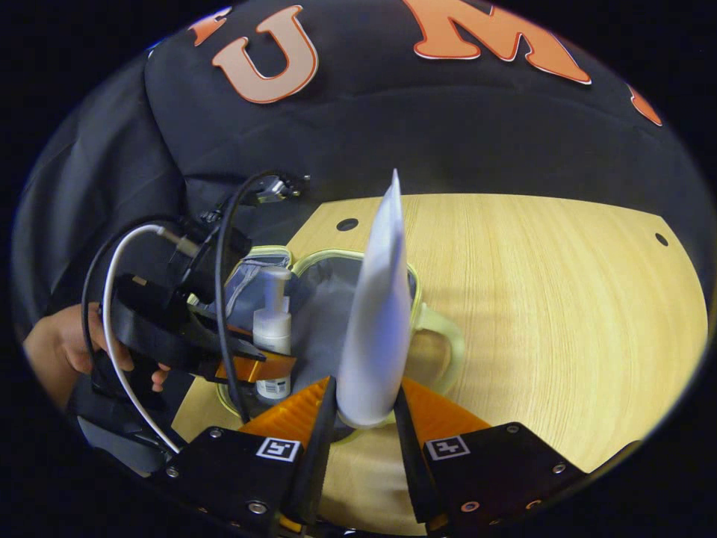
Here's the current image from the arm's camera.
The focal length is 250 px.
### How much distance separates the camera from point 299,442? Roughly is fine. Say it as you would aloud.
Three inches.

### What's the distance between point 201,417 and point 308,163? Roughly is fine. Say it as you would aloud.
Twenty-eight inches.

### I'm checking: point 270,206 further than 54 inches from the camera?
No.

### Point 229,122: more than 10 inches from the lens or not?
Yes.

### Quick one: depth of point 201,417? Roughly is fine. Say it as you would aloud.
Eleven inches.

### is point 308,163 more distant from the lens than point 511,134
Yes.

